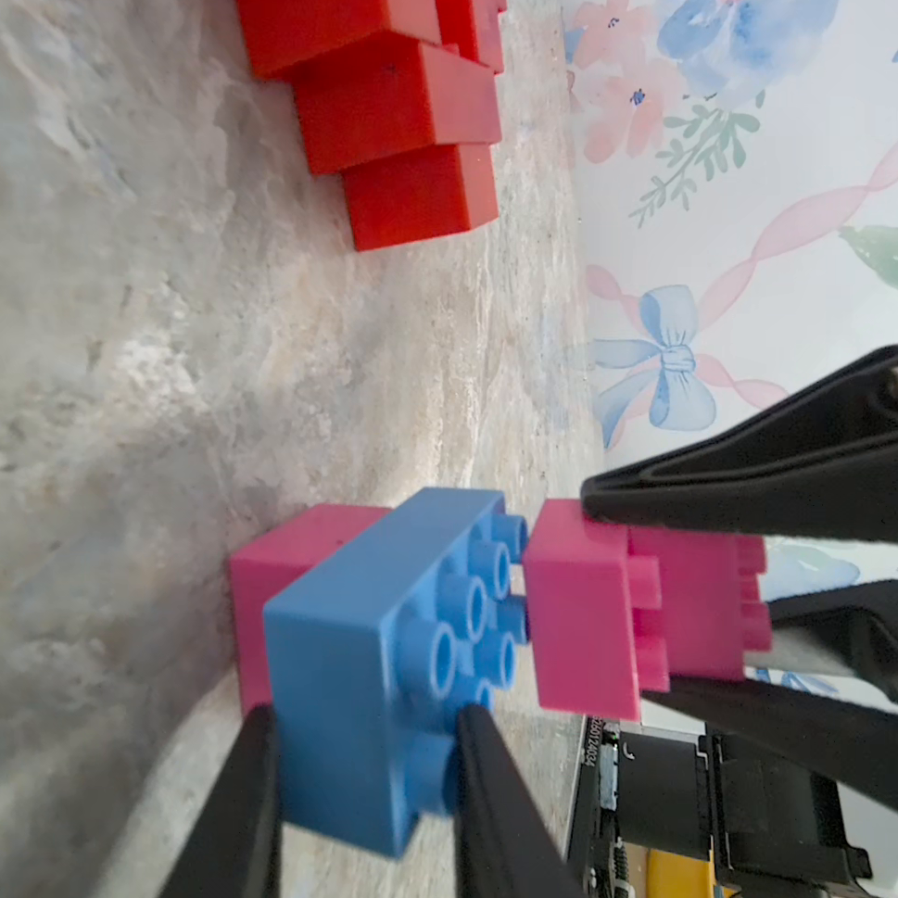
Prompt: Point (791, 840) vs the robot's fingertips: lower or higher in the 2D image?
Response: Lower

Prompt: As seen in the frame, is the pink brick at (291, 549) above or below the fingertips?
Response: Above

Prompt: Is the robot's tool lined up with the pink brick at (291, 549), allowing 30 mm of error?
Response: Yes

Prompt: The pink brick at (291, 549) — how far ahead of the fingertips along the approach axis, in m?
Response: 0.025

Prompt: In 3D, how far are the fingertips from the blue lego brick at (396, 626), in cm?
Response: 2.4

